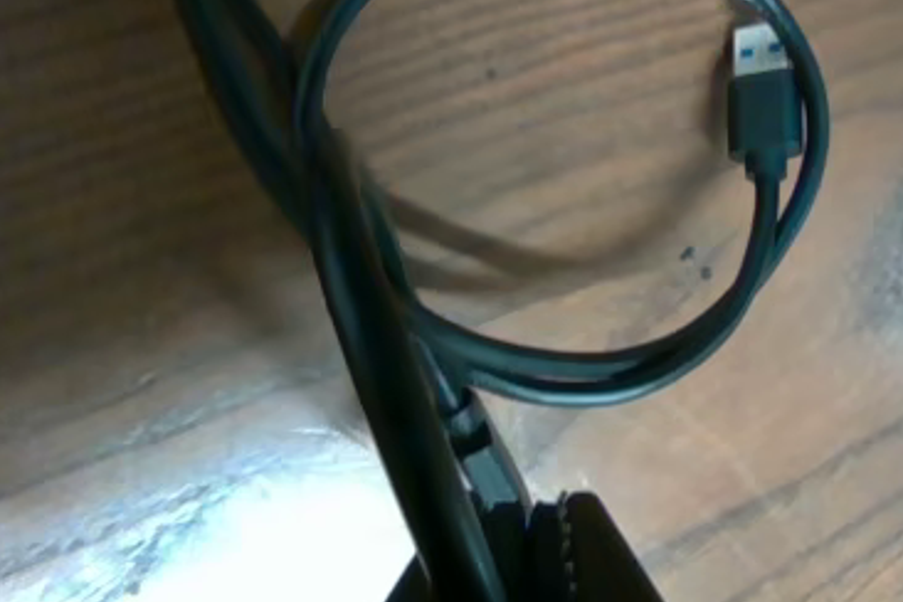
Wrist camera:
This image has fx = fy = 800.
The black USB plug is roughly 1.5 centimetres across.
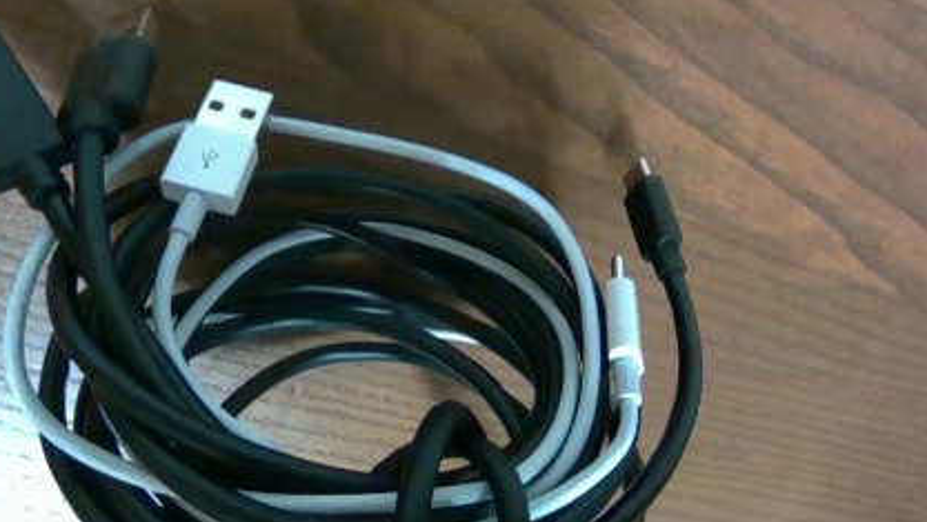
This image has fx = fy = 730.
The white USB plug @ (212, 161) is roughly 1.3 centimetres across.
